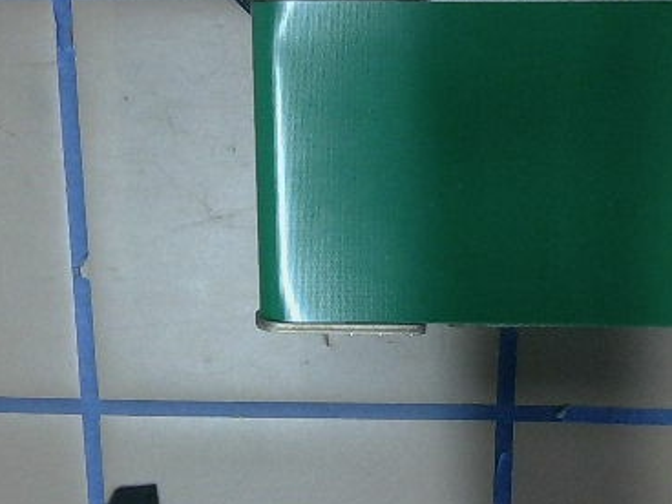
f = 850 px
The camera sees the point at x=287, y=384 at a depth of 492 mm.
The depth at the point at x=273, y=399 is 495 mm.
The distance from the camera to the point at x=52, y=453 is 513 mm.
The point at x=267, y=492 appears at a camera distance of 512 mm.
The distance between the lens and the point at x=656, y=441 is 489 mm.
The picture puts the point at x=579, y=121 at a depth of 370 mm.
The estimated distance from the point at x=287, y=384 to the point at x=656, y=441 is 213 mm.
The point at x=273, y=399 and the point at x=52, y=453 sit about 138 mm from each other.
